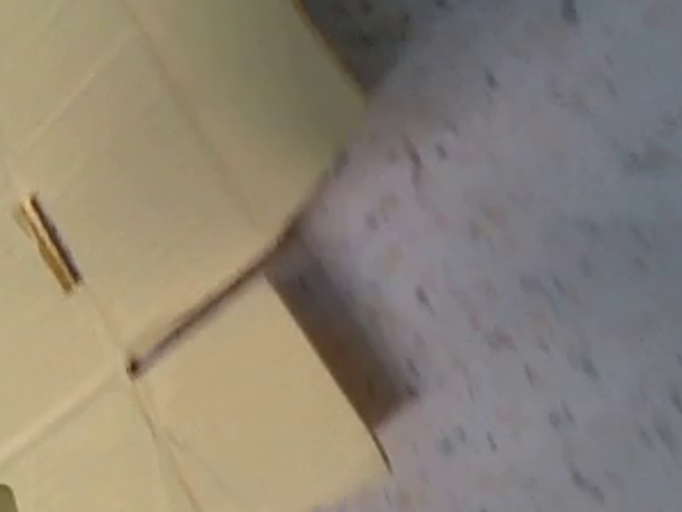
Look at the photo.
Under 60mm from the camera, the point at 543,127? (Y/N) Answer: N.
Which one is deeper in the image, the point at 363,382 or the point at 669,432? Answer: The point at 363,382.
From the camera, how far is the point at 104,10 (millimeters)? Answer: ~157mm.
